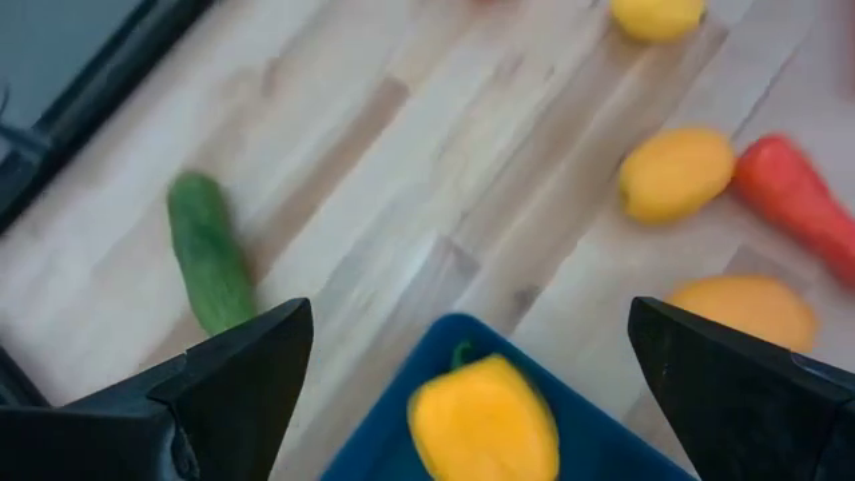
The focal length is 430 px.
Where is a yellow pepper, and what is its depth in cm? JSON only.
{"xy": [482, 421], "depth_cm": 22.3}
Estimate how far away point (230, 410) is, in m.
0.072
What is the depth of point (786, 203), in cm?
26.4
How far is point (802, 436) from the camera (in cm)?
6.3
